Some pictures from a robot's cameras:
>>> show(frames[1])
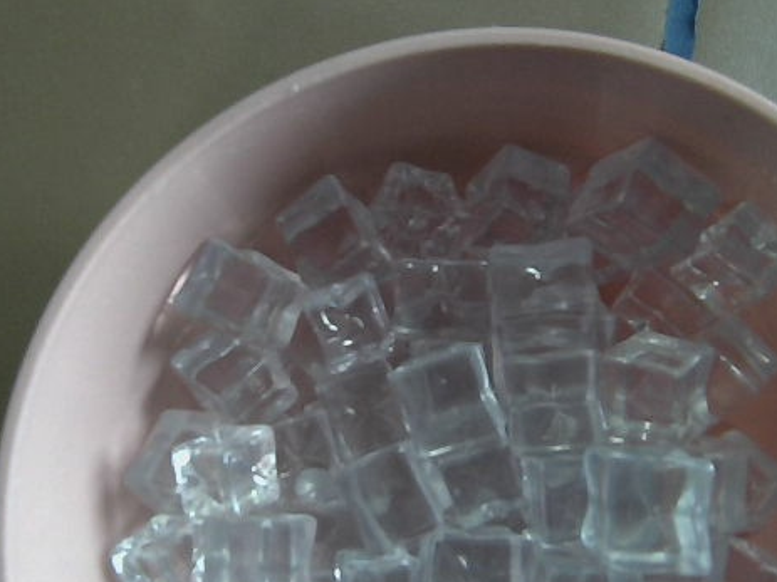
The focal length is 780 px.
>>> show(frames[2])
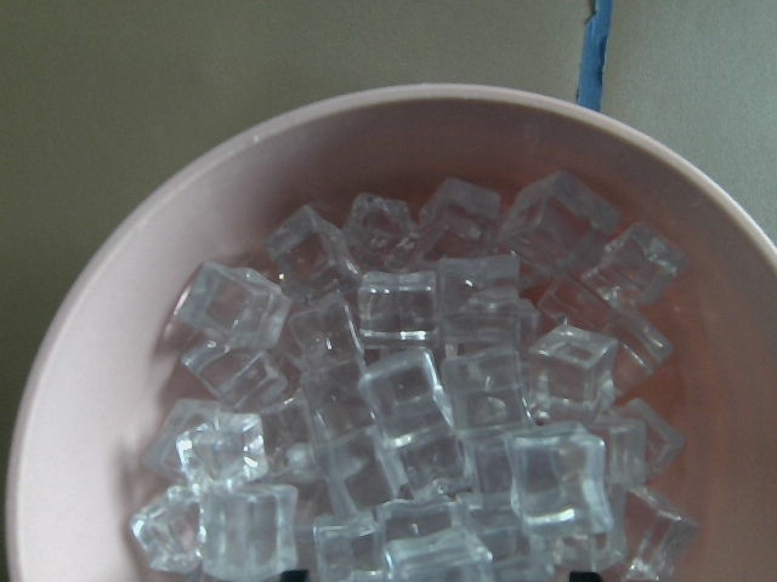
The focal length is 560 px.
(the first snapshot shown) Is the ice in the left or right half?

right

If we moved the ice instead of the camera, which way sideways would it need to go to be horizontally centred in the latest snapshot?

right

